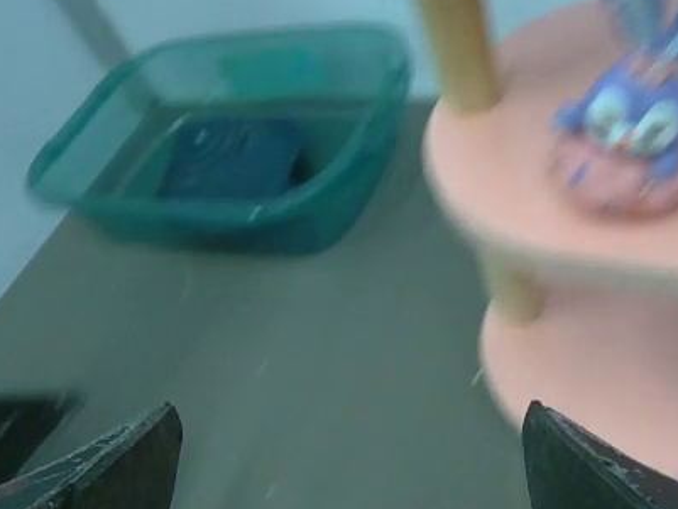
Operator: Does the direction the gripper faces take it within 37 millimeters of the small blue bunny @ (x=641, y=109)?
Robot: nope
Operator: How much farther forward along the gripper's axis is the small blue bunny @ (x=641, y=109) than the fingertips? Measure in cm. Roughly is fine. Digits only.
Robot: 11
